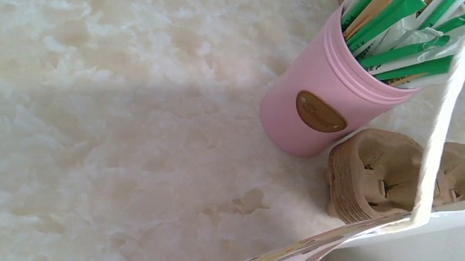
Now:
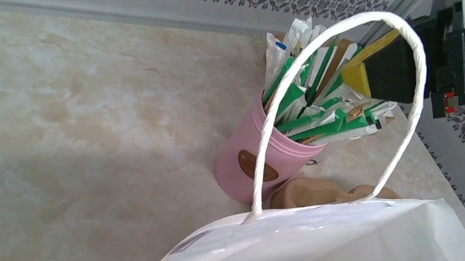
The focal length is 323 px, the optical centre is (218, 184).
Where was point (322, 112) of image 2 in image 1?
[444, 39]
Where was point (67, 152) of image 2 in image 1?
[87, 84]
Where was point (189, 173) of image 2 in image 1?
[231, 116]
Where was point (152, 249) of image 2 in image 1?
[185, 206]
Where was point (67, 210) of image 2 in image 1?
[87, 155]
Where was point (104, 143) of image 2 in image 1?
[130, 75]
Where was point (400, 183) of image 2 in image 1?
out of view
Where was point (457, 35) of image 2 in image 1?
moved
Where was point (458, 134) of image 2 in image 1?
out of view
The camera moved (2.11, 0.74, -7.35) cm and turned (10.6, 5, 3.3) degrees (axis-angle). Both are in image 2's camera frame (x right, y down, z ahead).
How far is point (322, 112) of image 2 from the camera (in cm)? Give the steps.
In image 1: (444, 39)
Lens distortion: small
Without the rotation = (444, 39) rotated by (-10.6, -5, -3.3) degrees = (386, 101)
Shift in x = 386 - 322 = 64 px
Pixels from centre = 386 - 218 = 168 px
Depth = (focal length × move right - pixels from centre × move ahead) / shift = (323 × 2.11 - 168 × (-7.35)) / 64 = (681.53 - (-1234.8)) / 64 = 1916.33 / 64 = 29.9 cm
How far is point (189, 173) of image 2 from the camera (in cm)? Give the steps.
In image 1: (231, 116)
Lens distortion: small
Without the rotation = (231, 116) rotated by (-10.6, -5, -3.3) degrees = (201, 177)
Shift in x = 201 - 189 = 12 px
Pixels from centre = 201 - 218 = -17 px
Depth = (focal length × move right - pixels from centre × move ahead) / shift = (323 × 2.11 - (-17) × (-7.35)) / 12 = (681.53 - 124.95) / 12 = 556.58 / 12 = 46.4 cm
